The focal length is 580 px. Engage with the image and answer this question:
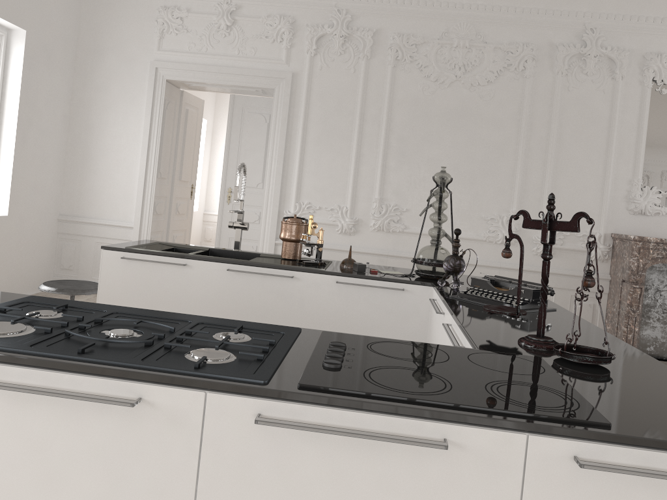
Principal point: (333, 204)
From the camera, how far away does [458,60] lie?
6.00 metres

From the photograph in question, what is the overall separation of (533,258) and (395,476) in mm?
5202

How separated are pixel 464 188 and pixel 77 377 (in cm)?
522

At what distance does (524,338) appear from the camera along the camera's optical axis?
1.82 meters

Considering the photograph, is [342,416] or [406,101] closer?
[342,416]

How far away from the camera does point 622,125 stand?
588 cm

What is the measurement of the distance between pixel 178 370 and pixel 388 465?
1.53 ft

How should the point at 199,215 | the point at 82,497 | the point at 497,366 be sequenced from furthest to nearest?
the point at 199,215 → the point at 497,366 → the point at 82,497

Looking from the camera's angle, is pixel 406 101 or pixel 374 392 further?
pixel 406 101

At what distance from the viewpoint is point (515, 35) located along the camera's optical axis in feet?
19.6

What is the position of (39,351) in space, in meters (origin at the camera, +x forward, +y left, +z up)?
(1.22, 0.62, -0.31)

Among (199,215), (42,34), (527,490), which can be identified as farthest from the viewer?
(199,215)

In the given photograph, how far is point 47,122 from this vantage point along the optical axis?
5972 millimetres

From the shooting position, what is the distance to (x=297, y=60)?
6.16m

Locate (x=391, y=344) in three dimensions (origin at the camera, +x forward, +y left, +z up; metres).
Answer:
(1.60, -0.16, -0.39)

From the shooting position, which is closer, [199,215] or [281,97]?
[281,97]

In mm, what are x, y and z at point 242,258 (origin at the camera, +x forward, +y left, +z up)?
(3734, 589, -356)

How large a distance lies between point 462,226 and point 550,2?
247 cm

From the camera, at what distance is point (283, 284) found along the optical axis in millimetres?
3201

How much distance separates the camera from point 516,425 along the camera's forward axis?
111 centimetres

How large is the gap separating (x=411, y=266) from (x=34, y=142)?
4.04 meters

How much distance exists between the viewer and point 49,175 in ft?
20.0

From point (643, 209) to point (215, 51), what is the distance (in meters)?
4.74
